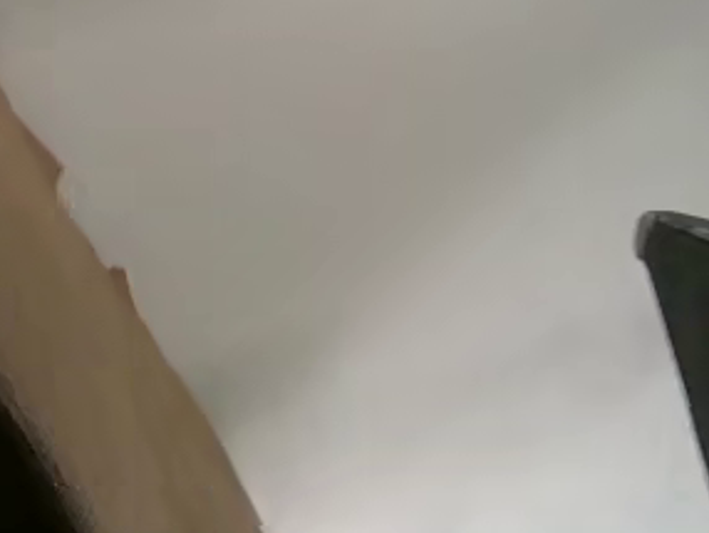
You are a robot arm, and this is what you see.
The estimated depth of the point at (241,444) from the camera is eighteen centimetres.
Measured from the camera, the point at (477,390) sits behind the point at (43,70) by four centimetres.
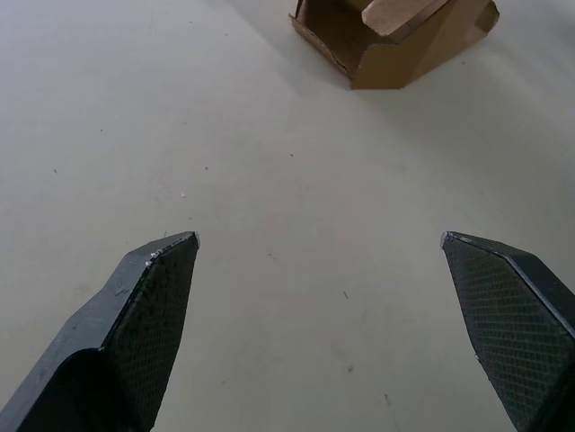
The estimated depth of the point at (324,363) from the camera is thirteen centimetres.
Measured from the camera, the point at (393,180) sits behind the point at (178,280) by eleven centimetres.
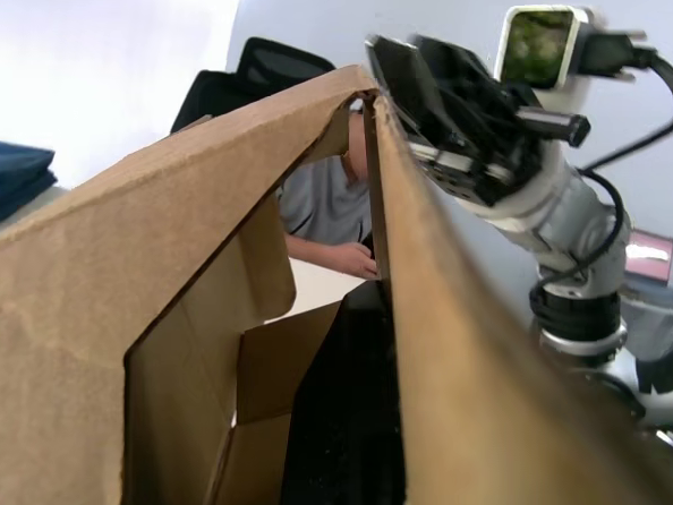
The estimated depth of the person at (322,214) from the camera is one hundred sixteen centimetres.
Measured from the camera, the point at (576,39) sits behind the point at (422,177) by sixteen centimetres.
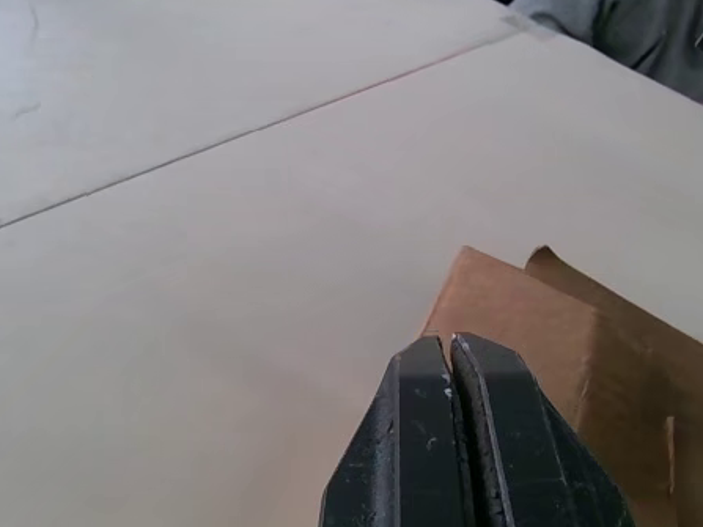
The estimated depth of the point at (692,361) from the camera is thirteen centimetres.
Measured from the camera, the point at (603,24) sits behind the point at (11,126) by sixty-one centimetres.
